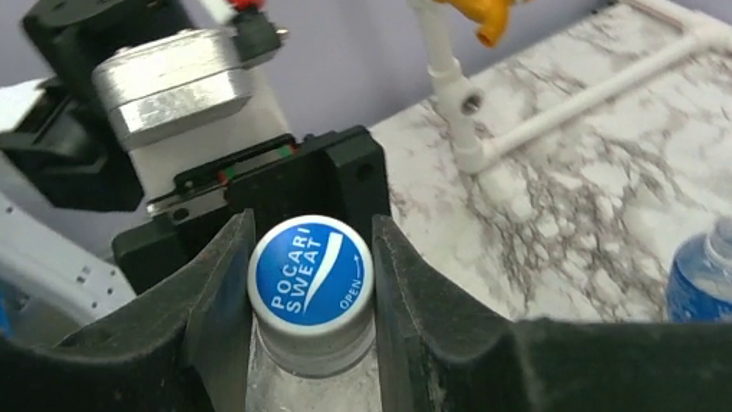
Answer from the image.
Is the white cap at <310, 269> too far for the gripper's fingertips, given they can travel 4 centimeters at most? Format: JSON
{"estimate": false}

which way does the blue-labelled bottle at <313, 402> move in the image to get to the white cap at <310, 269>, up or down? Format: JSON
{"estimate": "up"}

